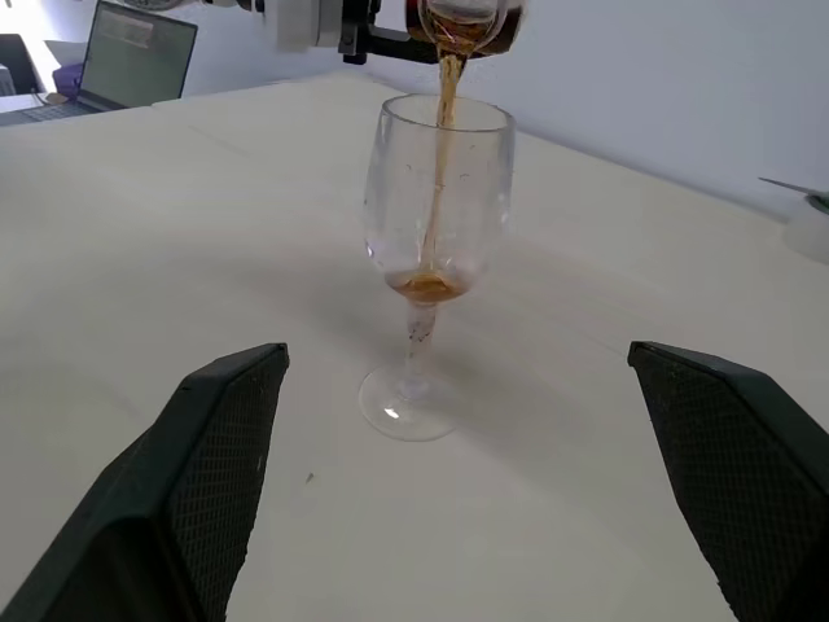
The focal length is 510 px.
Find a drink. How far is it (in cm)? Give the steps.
Pixel: (424, 288)
Edges: (393, 287), (468, 287)
Size in pixels = 468 - 393 = 75 px
True size ≈ 3.7 cm
Distance = focal length · true size / size in pixels = 510 · 3.7 / 75 = 25.2 cm
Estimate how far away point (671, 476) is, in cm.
9.0
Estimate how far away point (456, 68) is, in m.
0.229
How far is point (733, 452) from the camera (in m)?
0.071
